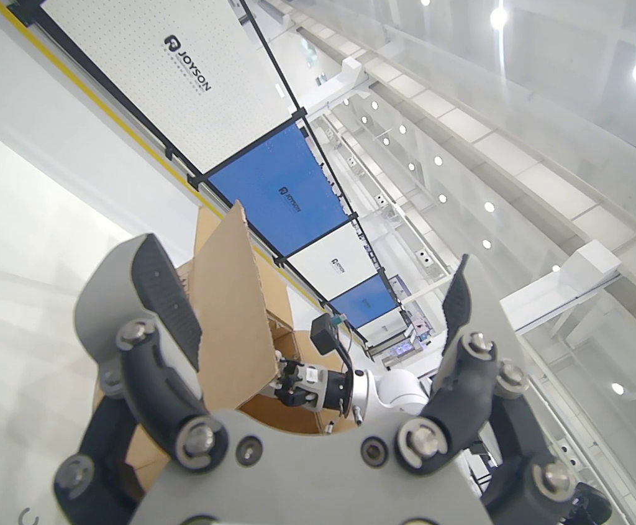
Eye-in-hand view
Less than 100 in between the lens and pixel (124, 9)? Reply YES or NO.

YES.

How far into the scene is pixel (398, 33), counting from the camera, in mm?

7817

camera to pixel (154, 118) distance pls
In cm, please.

211.4

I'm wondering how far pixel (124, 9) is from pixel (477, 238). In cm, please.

890.6

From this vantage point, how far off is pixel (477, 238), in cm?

839.0

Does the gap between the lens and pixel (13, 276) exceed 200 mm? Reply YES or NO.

YES.

